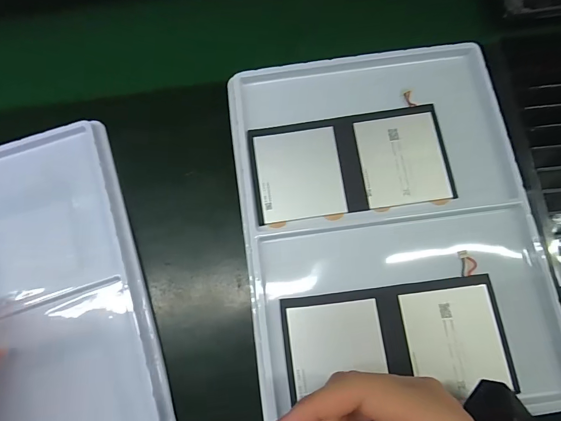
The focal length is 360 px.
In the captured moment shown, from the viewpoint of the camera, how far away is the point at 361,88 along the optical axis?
33.8 centimetres

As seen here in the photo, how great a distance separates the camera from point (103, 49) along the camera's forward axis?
0.52 m

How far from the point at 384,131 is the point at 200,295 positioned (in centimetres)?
22.7

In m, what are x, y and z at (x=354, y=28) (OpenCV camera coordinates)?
(0.098, -0.241, 0.483)

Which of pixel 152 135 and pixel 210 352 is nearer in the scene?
pixel 210 352

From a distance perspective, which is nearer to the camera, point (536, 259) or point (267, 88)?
point (536, 259)

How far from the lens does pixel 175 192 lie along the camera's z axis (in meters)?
0.37

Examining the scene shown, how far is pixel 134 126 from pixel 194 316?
203 mm

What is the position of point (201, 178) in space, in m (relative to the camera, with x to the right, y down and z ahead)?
(-0.080, -0.032, 0.368)

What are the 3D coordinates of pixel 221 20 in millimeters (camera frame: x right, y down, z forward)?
(-88, -283, 542)

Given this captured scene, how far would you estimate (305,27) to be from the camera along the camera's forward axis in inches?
20.42

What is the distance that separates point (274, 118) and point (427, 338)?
0.762 feet

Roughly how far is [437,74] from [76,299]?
391mm

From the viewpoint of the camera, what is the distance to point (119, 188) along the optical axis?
362 mm

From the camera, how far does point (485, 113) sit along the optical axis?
0.33m

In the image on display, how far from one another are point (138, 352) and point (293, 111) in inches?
10.01

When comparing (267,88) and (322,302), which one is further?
(267,88)

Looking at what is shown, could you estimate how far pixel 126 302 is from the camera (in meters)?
0.32

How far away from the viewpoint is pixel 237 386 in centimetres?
32.2

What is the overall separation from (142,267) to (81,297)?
2.24 inches

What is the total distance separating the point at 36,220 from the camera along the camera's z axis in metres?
0.35
